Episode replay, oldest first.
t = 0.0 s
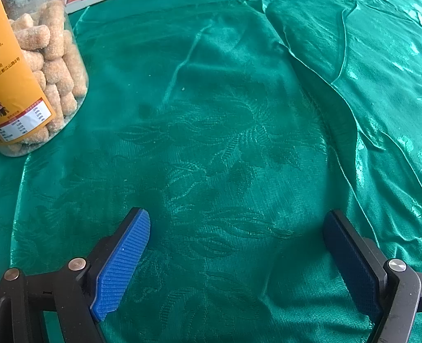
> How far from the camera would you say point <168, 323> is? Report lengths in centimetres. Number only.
9.8
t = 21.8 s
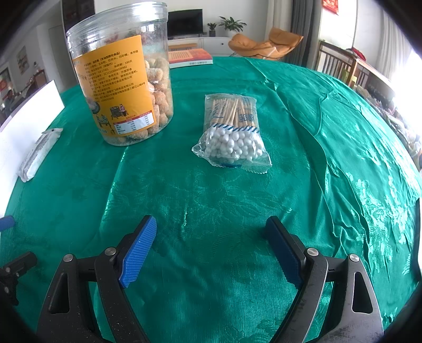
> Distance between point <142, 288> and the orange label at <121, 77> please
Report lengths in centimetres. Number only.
17.3
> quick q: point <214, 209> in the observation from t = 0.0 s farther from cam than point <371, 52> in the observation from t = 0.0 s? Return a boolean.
False
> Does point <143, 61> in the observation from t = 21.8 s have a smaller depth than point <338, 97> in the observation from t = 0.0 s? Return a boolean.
True
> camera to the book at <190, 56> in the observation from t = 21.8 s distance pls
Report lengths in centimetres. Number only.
36.7
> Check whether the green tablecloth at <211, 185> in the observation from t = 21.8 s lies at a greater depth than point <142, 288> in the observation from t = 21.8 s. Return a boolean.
True
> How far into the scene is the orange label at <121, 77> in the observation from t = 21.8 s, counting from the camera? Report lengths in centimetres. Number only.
11.2
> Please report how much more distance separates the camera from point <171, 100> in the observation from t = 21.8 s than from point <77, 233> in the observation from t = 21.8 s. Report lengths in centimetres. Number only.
8.5
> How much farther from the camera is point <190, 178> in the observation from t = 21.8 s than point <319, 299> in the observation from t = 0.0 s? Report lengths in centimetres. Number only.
4.8
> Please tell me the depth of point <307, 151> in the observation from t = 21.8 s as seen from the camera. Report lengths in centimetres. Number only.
16.4
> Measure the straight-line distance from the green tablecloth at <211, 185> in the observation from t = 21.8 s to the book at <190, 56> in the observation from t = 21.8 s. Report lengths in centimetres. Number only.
40.9
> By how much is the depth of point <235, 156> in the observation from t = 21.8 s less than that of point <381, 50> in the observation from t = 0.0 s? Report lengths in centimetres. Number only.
5.7
